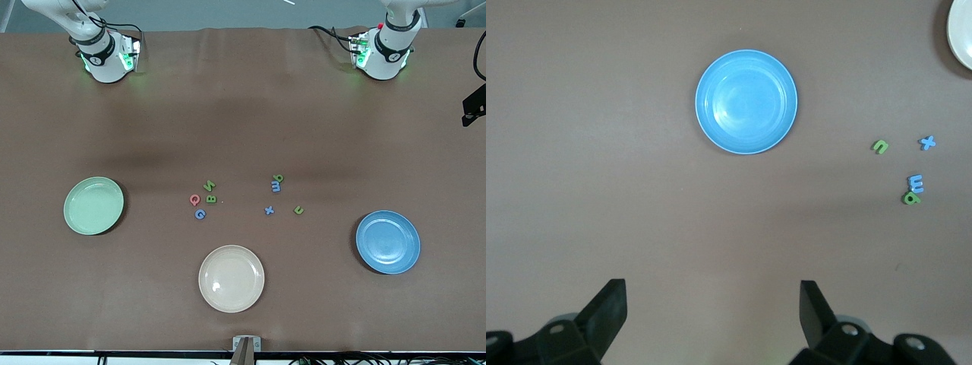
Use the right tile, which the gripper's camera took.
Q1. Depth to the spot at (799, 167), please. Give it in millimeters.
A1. Close to 613 millimeters.

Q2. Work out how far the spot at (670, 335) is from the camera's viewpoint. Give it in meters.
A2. That's 0.675 meters.

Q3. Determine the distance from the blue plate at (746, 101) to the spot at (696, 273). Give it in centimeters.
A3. My estimate is 38.6 centimeters.

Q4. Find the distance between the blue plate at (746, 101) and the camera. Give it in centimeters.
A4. Around 59.1 centimeters.

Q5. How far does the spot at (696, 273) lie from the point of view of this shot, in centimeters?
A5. It's about 65.2 centimeters away.

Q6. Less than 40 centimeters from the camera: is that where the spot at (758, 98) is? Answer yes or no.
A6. No

